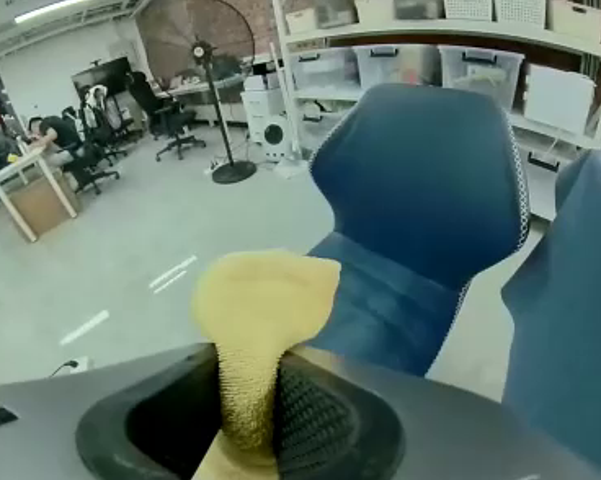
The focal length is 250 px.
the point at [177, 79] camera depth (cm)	334
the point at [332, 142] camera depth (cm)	55
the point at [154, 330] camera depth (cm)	99
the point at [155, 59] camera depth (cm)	356
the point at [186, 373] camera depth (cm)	8
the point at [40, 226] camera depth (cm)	157
